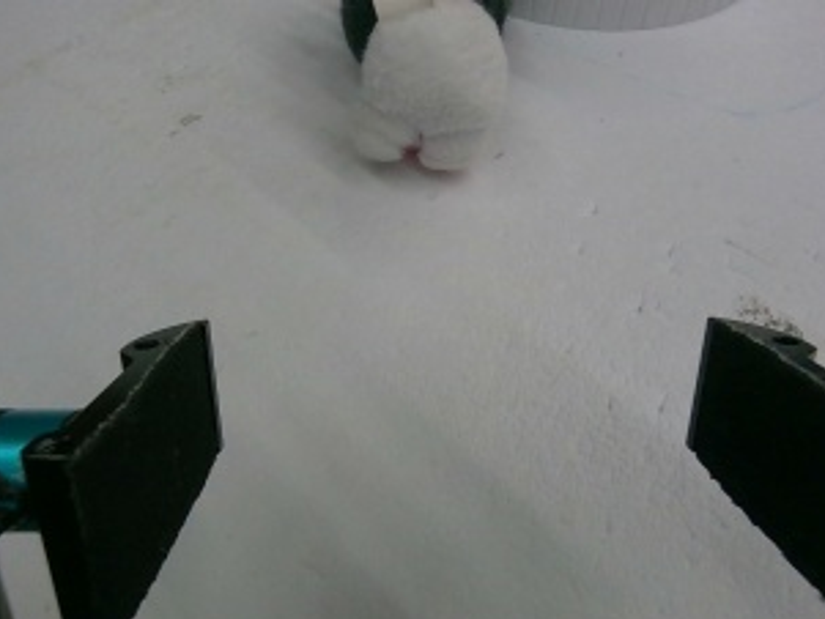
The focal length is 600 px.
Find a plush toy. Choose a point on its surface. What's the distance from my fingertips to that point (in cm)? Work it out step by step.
Where the fingertips would meet: pixel (438, 362), depth ≈ 11.2 cm
Plush toy: pixel (428, 75), depth ≈ 18.1 cm
Ahead = object depth - fingertip depth = 18.1 - 11.2 = 6.9 cm
Right of the fingertips ≈ 0.3 cm
Down from the fingertips ≈ -8.4 cm
Total distance = sqrt(ahead^2 + right^2 + down^2) = sqrt(6.9^2 + 0.3^2 + (-8.4)^2) = 10.9 cm
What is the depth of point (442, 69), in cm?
18.0
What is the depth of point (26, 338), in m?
0.182
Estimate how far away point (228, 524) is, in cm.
14.7
